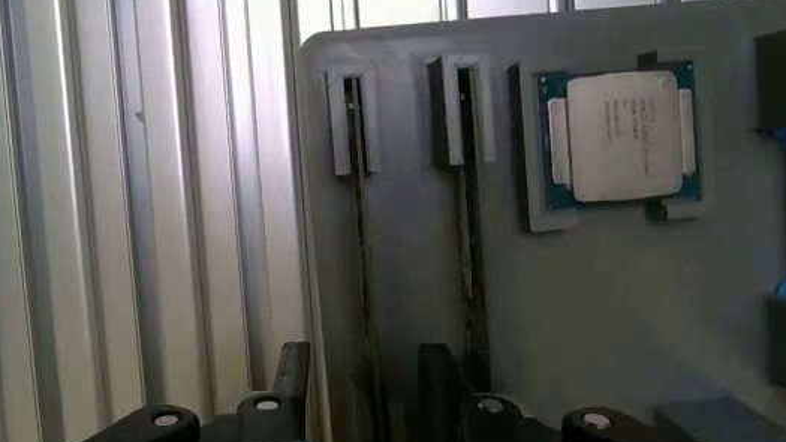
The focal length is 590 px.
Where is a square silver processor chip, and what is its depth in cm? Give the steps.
Position in the image: (622, 134)
Opposite edges: (619, 72), (629, 200)
Span in pixels = √((629 - 619)² + (200 - 72)²) = 128 px
Physical span ≈ 4.3 cm
Depth = focal length × physical span / span in pixels = 590 × 4.3 / 128 = 19.8 cm
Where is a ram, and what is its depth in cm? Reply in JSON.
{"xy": [363, 265], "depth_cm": 20.9}
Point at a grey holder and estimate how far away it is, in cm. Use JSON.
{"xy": [592, 325], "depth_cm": 21.2}
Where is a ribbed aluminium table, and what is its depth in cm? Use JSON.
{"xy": [68, 191], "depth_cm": 22.0}
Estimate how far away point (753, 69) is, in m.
0.208
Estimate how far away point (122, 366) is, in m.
0.222
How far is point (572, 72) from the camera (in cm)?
20.0
